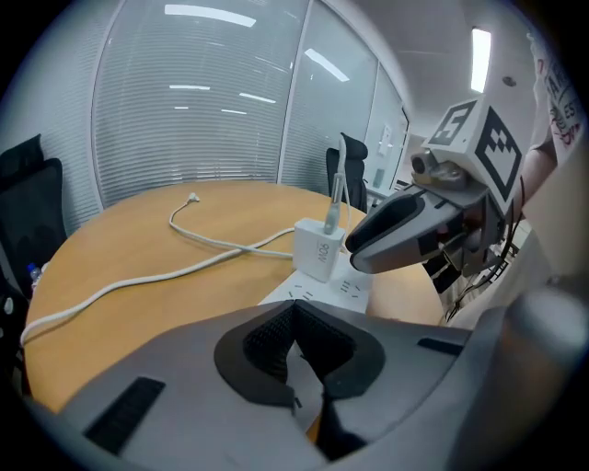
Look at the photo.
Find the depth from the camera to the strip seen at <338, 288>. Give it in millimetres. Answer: approx. 149 millimetres
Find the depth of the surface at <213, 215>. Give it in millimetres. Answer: approx. 316 millimetres
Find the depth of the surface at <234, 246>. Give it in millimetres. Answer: approx. 206 millimetres
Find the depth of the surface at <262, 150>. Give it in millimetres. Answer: approx. 775 millimetres
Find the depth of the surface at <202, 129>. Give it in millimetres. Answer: approx. 523 millimetres
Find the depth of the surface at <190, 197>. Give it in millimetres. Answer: approx. 363 millimetres
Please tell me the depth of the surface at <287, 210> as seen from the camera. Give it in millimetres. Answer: approx. 417 millimetres
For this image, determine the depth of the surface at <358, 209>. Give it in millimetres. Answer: approx. 975 millimetres
